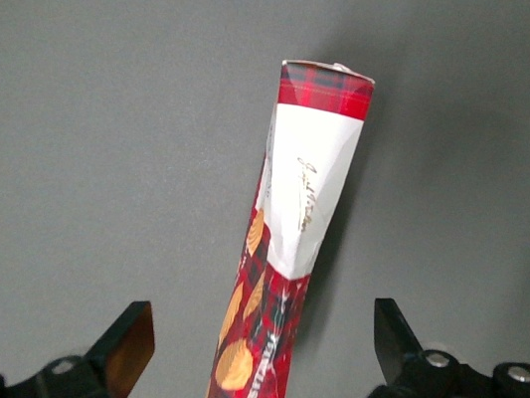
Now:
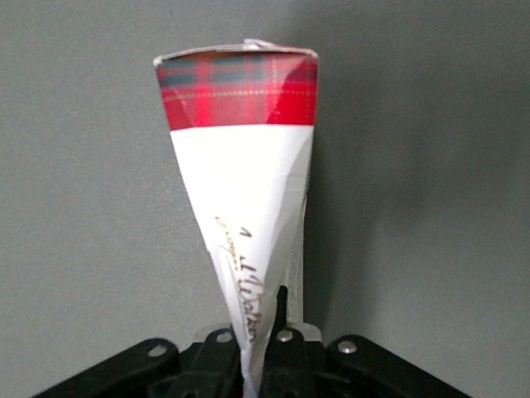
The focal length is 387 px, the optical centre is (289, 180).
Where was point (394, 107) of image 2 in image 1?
[387, 121]
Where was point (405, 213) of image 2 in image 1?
[384, 200]
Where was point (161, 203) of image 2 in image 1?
[201, 168]
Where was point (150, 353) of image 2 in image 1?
on the gripper
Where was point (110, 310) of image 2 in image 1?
[147, 247]
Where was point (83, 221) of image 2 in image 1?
[137, 173]
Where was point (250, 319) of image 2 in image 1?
moved
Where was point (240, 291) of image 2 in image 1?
moved
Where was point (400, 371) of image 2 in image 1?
on the gripper
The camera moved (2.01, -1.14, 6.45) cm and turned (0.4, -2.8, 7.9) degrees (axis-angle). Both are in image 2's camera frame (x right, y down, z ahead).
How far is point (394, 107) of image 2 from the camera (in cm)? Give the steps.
Same point in image 1: (387, 121)
Lens distortion: small
With the camera's turn undone = (387, 121) rotated by (-0.4, 2.8, -7.9) degrees = (398, 109)
Parallax in x = 398 - 394 = 4 px, too small to triangulate
Estimated depth: about 19.2 cm
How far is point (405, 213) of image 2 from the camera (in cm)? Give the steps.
Same point in image 1: (384, 200)
Lens distortion: small
With the camera's turn undone = (384, 200) rotated by (-0.4, 2.8, -7.9) degrees = (406, 188)
Parallax in y = 188 - 213 = -25 px
Pixels from centre = 188 - 180 = 8 px
Depth = (focal length * move down - pixels from centre * move ahead) / parallax = (387 * (-1.14) - 8 * 6.45) / (-25) = (-441.18 - 51.6) / (-25) = -492.78 / (-25) = 19.7 cm
